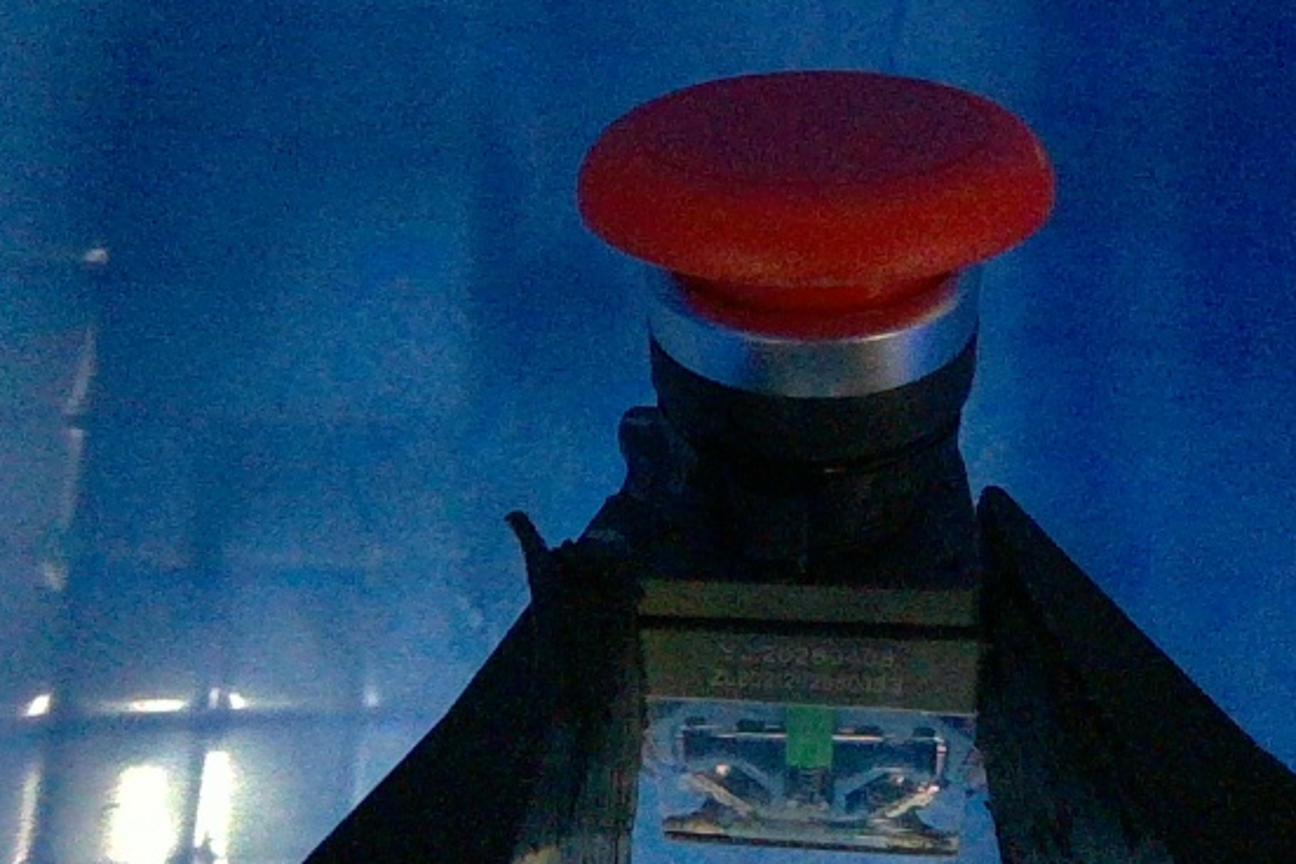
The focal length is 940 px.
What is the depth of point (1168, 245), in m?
0.22
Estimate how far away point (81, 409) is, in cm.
16.0
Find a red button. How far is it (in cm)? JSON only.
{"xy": [787, 191], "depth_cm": 7.0}
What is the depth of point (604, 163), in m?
0.08
